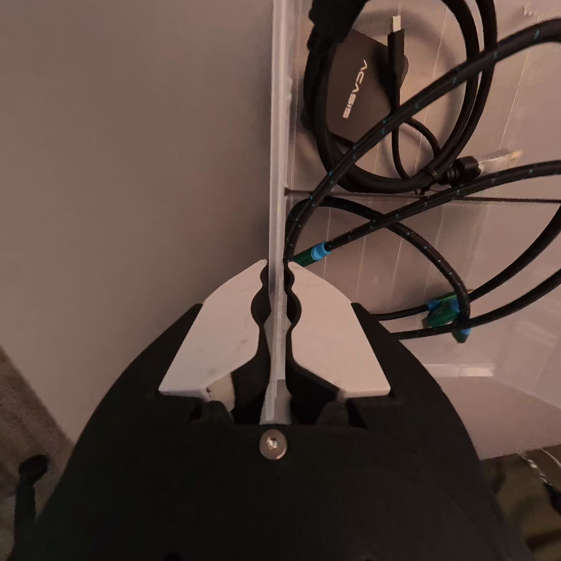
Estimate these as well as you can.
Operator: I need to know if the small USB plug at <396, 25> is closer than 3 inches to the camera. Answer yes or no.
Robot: no
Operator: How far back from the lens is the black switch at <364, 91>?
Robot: around 6.7 inches
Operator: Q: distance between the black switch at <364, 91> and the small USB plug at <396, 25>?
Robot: around 1.4 inches
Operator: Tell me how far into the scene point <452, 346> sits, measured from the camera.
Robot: around 10.2 inches
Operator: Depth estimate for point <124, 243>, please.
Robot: around 8.1 inches
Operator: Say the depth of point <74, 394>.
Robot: around 9.9 inches
